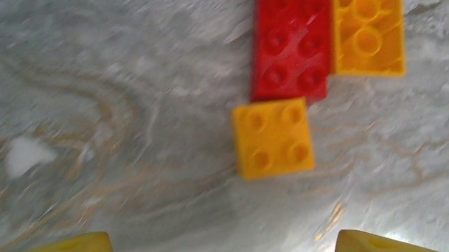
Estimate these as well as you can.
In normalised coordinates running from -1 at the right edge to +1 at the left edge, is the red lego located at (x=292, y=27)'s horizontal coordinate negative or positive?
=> negative
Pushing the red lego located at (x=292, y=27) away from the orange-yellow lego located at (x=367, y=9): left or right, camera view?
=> left
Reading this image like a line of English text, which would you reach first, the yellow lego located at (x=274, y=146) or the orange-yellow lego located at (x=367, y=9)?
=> the yellow lego
